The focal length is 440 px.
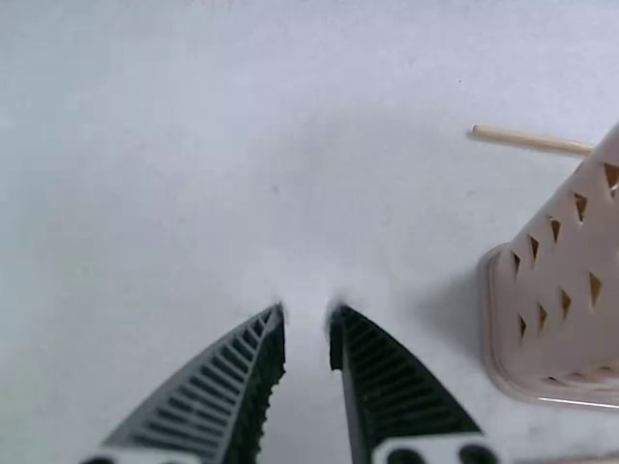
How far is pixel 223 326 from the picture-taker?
20.0cm

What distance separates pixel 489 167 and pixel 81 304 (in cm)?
21.0

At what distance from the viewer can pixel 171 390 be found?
10.1cm

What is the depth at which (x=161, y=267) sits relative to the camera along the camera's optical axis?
0.673 feet

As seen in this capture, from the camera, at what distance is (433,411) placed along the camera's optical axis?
9.3 centimetres

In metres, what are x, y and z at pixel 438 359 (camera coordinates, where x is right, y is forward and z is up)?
(0.062, 0.198, -0.060)

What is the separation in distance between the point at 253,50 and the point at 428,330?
179 mm

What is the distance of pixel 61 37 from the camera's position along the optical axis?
0.824 feet

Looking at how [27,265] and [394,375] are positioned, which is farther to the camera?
[27,265]

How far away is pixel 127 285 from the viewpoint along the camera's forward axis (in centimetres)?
20.2

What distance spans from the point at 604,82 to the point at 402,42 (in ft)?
0.381

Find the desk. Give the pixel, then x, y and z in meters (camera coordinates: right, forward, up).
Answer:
[145,145], at (-0.080, 0.229, 0.042)

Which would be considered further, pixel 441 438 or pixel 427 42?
pixel 427 42

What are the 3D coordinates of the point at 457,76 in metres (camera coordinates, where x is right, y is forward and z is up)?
(0.089, 0.249, 0.084)

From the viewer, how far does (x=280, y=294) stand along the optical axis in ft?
0.676

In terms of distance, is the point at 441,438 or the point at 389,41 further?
the point at 389,41

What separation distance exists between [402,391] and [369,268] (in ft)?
0.376

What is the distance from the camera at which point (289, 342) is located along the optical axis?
0.199 m
